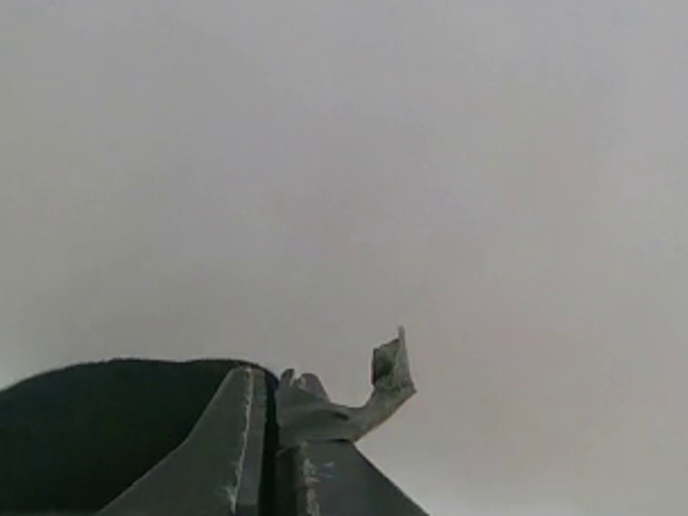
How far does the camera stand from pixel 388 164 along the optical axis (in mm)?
249

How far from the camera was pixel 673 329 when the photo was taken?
27.3cm

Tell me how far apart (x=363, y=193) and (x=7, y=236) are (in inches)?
4.91

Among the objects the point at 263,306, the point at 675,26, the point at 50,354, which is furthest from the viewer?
the point at 50,354

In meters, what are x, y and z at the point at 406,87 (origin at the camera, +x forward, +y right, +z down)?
(0.232, 0.016, -0.044)

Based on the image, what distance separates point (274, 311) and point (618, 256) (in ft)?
0.362

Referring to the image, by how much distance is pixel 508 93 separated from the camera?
0.750 ft

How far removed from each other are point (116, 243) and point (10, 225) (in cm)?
3.7

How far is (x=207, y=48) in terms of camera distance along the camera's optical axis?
0.233 m

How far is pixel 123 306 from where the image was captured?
308 mm

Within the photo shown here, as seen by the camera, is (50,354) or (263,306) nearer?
(263,306)

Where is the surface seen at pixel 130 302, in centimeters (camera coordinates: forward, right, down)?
(30.6, -7.5, 1.6)

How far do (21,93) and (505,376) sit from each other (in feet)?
0.584

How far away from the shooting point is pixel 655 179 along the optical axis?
9.40 inches

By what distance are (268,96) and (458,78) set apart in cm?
5.1

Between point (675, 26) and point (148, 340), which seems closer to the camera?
point (675, 26)

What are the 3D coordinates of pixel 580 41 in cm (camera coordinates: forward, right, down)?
(21.6, 5.6, -5.1)

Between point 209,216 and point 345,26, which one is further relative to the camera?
point 209,216

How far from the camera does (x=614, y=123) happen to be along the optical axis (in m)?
0.230

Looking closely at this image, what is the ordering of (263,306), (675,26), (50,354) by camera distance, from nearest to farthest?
(675,26) < (263,306) < (50,354)

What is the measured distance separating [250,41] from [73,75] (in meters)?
0.054

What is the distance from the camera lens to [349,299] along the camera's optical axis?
0.287m

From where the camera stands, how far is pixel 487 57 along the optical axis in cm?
22.3
